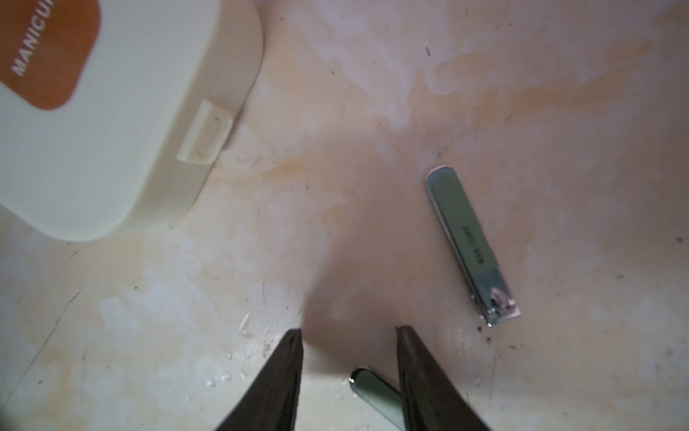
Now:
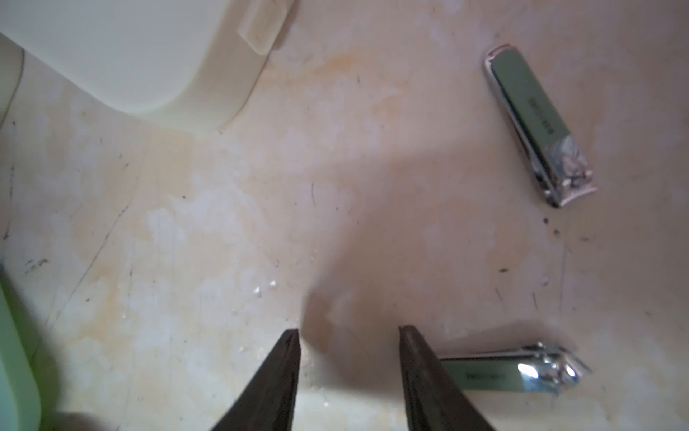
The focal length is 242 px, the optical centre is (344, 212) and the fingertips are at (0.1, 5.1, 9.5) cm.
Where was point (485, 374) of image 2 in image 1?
out of view
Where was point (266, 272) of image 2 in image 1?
[220, 363]
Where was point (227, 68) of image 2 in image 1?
[170, 186]
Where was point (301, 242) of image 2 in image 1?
[254, 337]
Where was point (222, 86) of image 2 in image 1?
[168, 198]
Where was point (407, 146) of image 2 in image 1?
[353, 253]
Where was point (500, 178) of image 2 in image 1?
[439, 288]
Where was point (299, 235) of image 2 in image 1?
[251, 330]
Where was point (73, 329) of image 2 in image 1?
[26, 409]
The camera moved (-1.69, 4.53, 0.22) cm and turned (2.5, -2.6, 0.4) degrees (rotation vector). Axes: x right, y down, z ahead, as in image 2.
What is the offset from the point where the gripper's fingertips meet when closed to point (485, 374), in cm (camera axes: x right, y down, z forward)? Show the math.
In image 1: out of view, so can't triangulate
Depth ≈ 9.4 cm
Right of the camera ≈ 5.5 cm
Down from the camera ≈ 5.9 cm
Offset = (right, down, depth) - fingertips = (5.5, 5.9, 9.4) - (0.1, 5.1, 9.5) = (5.4, 0.8, -0.1) cm
Between the fingers? no
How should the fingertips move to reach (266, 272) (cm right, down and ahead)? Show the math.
In image 1: (220, 363)
Lens distortion: small
Corrected for the turn = (220, 363) rotated by (-2.5, 2.6, -0.4) degrees = (231, 375)
Shift in y = 375 - 272 = 103 px
Pixels from centre = 375 - 212 = 163 px
Depth = (focal length × move down - pixels from centre × move ahead) / shift = (242 × 4.53 - 163 × 0.22) / 103 = (1096.26 - 35.86) / 103 = 1060.4 / 103 = 10.3 cm
Right of the camera ≈ -3.3 cm
Down from the camera ≈ 2.4 cm
Offset = (right, down, depth) - fingertips = (-3.3, 2.4, 10.3) - (0.1, 5.1, 9.5) = (-3.4, -2.7, 0.8) cm
Between the fingers? no
